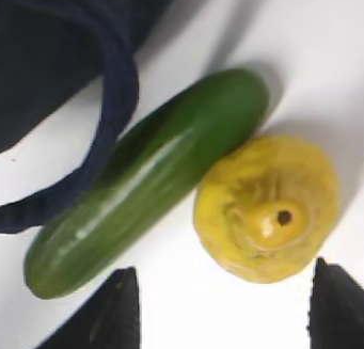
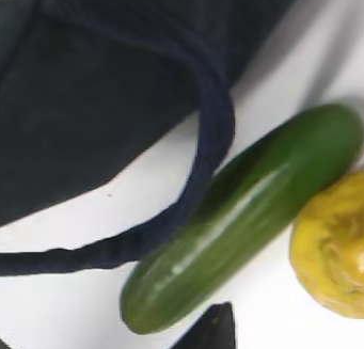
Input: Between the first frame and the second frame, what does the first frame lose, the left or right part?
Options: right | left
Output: left
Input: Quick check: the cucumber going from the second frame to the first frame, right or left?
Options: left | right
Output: left
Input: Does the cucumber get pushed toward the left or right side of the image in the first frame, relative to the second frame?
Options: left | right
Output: left
